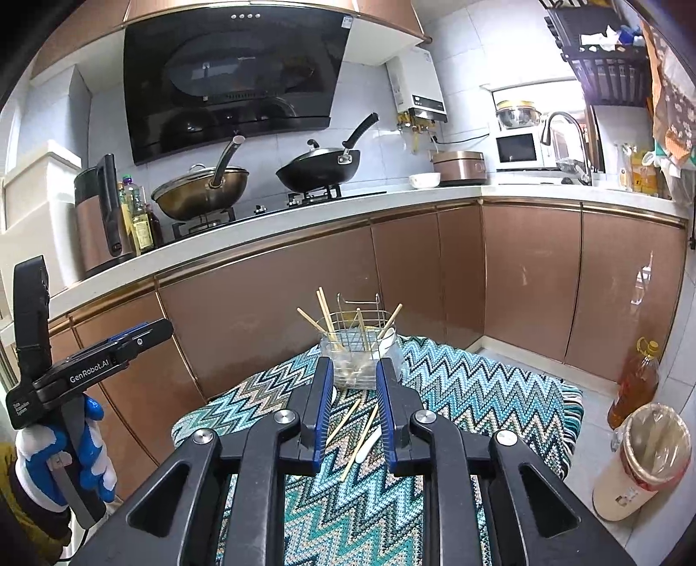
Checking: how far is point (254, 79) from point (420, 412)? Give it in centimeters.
113.8 cm
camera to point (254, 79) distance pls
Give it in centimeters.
71.3 cm
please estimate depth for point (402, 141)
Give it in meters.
1.410 m
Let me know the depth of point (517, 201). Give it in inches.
33.9 in
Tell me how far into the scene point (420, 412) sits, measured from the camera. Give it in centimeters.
8.0 cm
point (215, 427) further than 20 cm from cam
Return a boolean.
True
